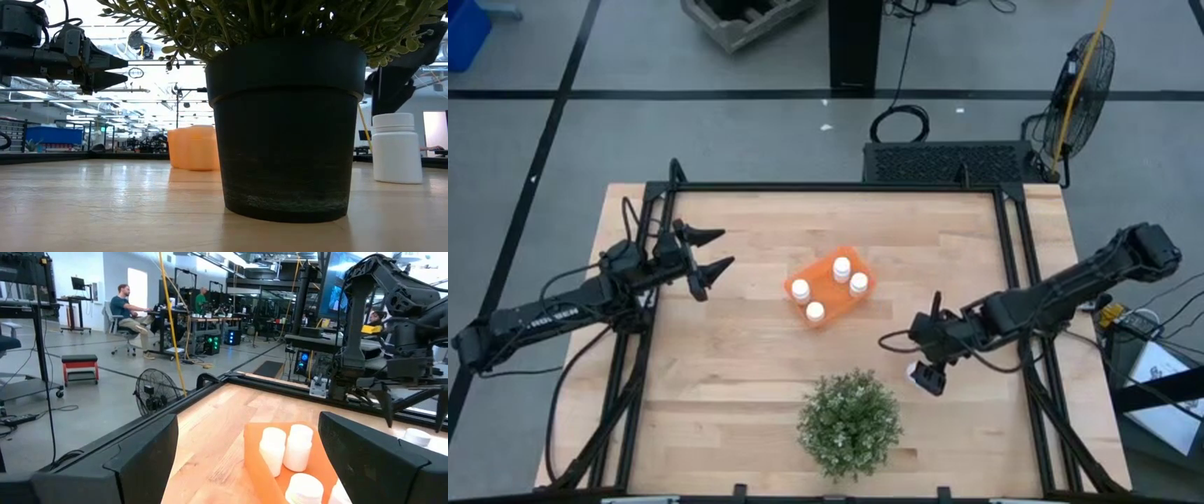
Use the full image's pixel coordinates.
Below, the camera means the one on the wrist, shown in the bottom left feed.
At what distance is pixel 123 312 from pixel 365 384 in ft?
16.249

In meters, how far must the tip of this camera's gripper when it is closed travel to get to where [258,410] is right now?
0.511

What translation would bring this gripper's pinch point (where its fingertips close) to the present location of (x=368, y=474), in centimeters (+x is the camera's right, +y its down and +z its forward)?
(3.8, 1.2, -3.4)

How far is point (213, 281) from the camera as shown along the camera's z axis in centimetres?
526.3

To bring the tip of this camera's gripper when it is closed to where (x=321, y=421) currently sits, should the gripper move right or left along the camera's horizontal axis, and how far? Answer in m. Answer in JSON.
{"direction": "right", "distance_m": 0.034}

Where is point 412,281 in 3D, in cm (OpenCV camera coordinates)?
(38.4, -20.3, 46.2)

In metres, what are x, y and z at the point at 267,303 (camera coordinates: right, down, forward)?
(1.001, -1.845, 5.417)

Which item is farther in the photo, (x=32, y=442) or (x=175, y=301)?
(x=175, y=301)

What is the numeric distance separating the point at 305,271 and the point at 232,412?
1057 mm

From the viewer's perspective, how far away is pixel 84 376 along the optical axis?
301.7cm

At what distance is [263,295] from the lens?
5363mm

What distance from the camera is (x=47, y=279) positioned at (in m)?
1.981

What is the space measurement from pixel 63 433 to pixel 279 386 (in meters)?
1.920

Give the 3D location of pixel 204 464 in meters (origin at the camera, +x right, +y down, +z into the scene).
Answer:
(-0.036, 0.140, 0.381)

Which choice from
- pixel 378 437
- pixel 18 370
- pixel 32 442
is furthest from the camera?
pixel 18 370

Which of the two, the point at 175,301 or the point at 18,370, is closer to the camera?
the point at 18,370

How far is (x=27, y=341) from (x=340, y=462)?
4.897 m

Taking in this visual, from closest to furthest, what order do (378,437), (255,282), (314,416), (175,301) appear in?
(378,437) < (314,416) < (175,301) < (255,282)

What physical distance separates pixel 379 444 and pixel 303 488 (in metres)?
0.205

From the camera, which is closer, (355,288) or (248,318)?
(355,288)

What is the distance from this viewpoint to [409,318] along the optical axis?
42.2cm

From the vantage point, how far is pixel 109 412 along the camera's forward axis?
7.434ft

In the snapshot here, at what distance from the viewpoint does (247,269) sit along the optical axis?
5.260m

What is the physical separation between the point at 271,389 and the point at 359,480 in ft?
2.259

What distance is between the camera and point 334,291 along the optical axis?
1.143 metres

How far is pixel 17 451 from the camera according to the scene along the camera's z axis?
5.266 ft

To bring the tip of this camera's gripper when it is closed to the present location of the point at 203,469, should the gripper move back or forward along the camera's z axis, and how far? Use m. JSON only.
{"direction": "forward", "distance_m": 0.258}
